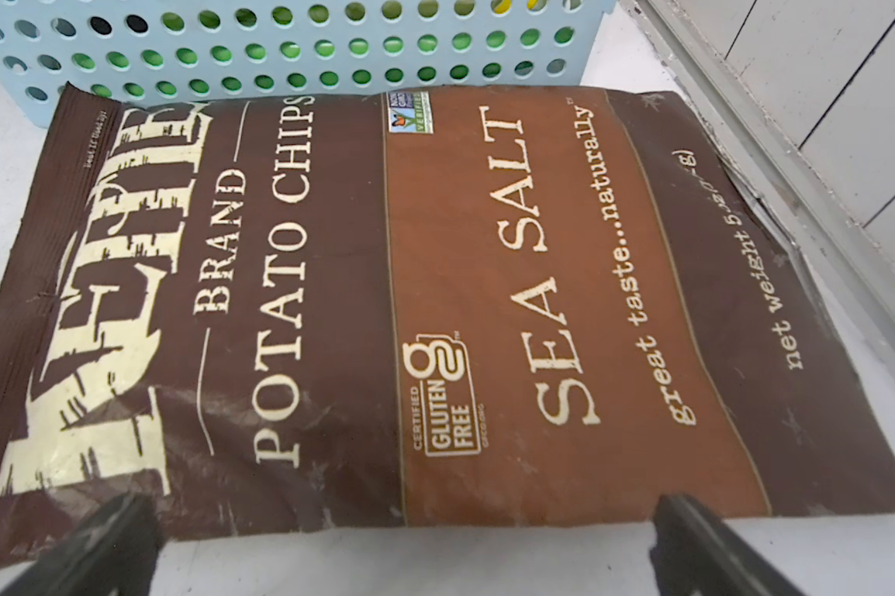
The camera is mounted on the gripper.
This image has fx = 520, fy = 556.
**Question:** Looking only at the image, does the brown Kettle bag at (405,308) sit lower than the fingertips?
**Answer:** No

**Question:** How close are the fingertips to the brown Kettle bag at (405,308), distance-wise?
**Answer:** Approx. 2.8 inches

